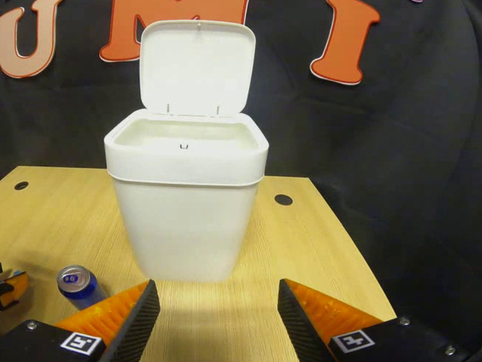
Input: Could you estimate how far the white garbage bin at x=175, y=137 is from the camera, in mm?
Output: about 408 mm
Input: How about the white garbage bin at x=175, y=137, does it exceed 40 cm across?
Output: no
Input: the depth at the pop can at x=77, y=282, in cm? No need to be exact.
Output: about 25 cm
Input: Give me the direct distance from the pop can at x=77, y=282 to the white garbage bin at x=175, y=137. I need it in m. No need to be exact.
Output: about 0.31 m
